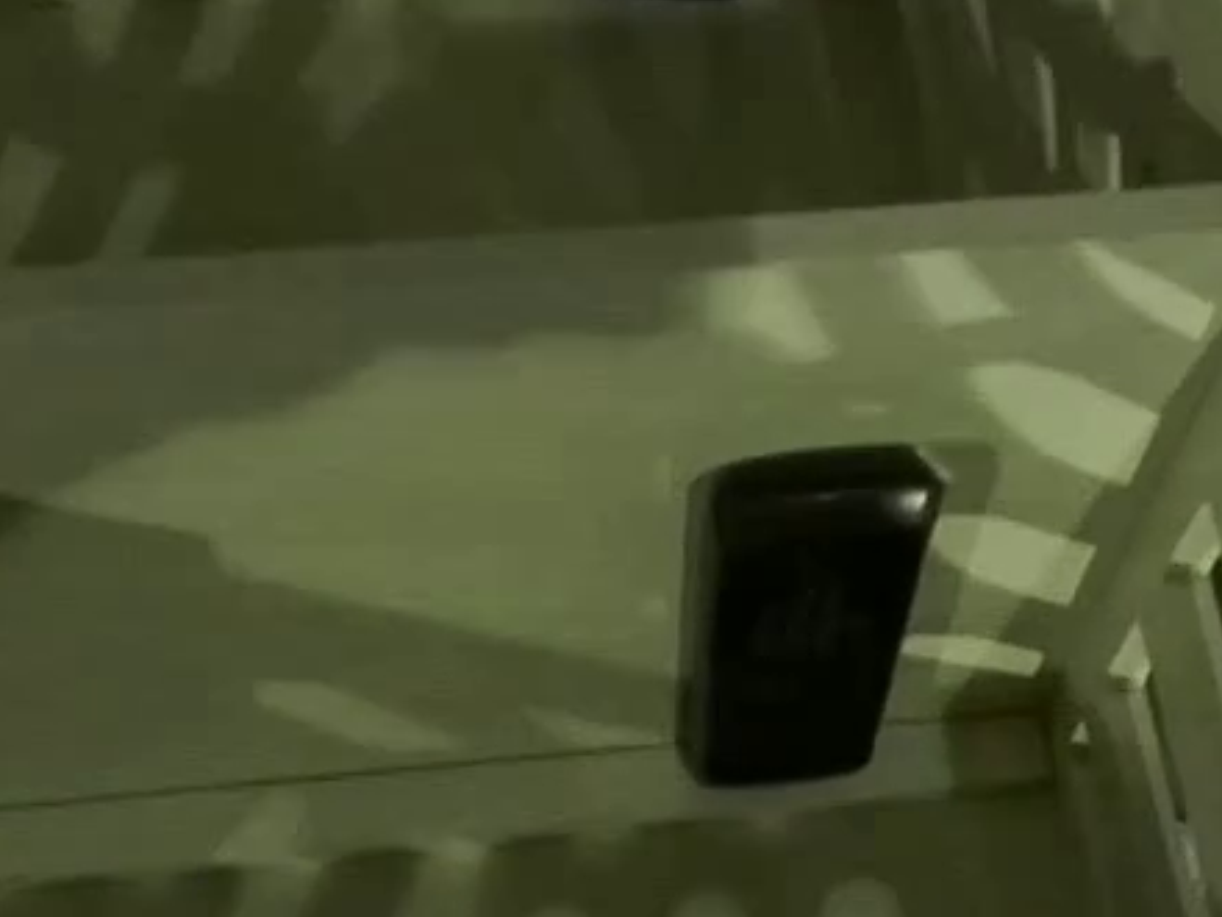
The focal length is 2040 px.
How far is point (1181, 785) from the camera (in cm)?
51.9
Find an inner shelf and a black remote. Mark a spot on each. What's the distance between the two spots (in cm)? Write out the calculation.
Inner shelf: at (442, 493), depth ≈ 45.8 cm
Black remote: at (812, 612), depth ≈ 49.1 cm
Difference across the image ≈ 9.0 cm
Depth difference = 49.1 - 45.8 = 3.3 cm
Straight-line distance = sqrt(difference across the image^2 + depth difference^2) = sqrt(9.0^2 + 3.3^2) = 9.6 cm
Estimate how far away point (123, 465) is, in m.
0.433
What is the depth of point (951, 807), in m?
0.604
